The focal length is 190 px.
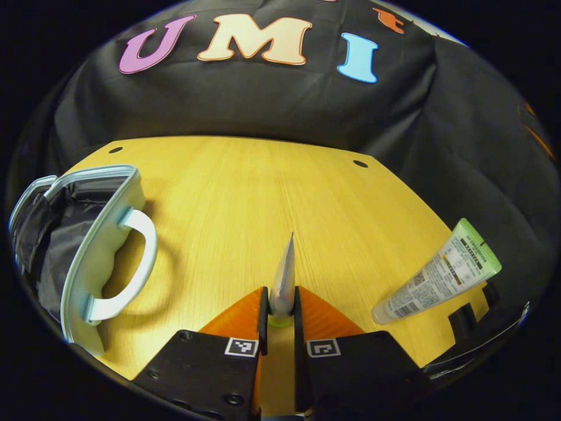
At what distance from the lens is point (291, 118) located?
57.0 cm

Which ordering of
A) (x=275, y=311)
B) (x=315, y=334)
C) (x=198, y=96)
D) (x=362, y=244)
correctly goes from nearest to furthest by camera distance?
(x=315, y=334) → (x=275, y=311) → (x=362, y=244) → (x=198, y=96)

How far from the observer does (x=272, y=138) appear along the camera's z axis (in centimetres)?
63.0

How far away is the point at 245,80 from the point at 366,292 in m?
0.672

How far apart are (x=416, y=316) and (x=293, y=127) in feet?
2.197

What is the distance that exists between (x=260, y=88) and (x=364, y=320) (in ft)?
2.246

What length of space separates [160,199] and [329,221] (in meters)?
0.282

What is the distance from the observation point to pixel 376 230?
0.290m

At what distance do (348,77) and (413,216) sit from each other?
1.816ft

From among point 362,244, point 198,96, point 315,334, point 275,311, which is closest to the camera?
point 315,334

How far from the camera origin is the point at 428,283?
10.0 cm

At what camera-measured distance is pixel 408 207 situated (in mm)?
381

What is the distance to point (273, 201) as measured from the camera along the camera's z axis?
0.311 m

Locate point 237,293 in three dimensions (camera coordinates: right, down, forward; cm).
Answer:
(-4.4, 9.4, 16.8)

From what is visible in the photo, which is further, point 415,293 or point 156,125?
point 156,125

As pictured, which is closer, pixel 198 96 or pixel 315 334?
pixel 315 334

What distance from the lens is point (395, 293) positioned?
13.9 centimetres

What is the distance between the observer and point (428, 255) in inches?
9.82

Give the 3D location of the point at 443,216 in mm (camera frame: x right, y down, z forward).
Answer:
(726, 27, 596)

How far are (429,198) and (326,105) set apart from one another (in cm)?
60.0

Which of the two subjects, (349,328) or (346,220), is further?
(346,220)

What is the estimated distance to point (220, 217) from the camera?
0.258 metres

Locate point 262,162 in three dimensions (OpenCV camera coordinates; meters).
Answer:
(-0.045, -0.131, 0.439)
